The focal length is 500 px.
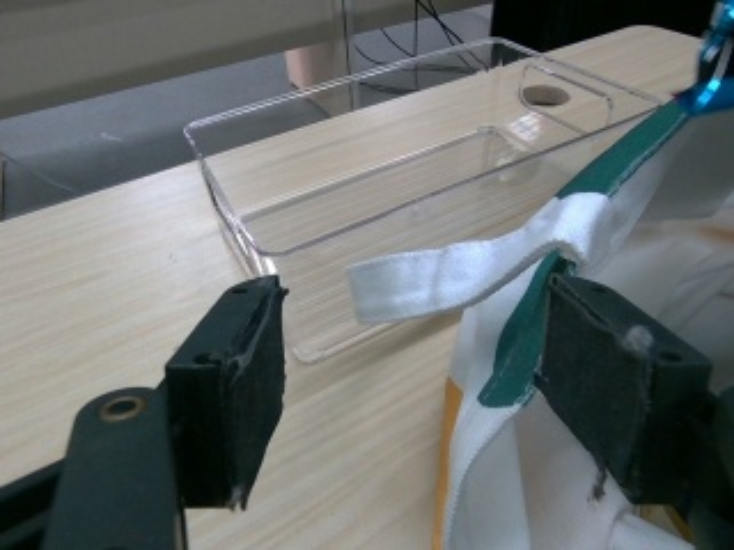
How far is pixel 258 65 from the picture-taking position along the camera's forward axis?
7.516ft

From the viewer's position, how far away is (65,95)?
130.1 centimetres

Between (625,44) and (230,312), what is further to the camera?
(625,44)

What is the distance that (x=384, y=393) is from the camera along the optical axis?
254 mm

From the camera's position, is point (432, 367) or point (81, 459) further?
point (432, 367)

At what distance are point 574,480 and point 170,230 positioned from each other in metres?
0.305

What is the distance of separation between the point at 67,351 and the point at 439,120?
0.351 metres

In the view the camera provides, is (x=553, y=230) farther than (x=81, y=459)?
Yes

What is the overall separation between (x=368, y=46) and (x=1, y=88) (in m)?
1.421

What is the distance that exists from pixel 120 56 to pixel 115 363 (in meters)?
1.307

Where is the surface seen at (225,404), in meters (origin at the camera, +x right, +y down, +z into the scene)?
(-0.020, 0.018, 0.070)

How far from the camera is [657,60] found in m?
0.538

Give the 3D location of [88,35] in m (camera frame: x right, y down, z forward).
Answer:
(-0.696, -0.600, 1.250)

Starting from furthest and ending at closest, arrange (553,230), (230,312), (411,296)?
(411,296) > (553,230) > (230,312)

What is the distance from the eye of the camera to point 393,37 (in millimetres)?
2083

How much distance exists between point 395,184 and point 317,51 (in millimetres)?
1530

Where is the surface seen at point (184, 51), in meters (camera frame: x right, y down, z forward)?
(-0.503, -0.618, 1.379)

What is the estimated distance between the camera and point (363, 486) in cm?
22.0

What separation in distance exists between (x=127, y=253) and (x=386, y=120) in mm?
257

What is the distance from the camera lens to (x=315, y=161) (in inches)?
16.68

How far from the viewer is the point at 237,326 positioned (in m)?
0.081

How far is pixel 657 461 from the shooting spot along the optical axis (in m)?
0.069

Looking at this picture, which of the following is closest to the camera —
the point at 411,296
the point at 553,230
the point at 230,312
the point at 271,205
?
the point at 230,312
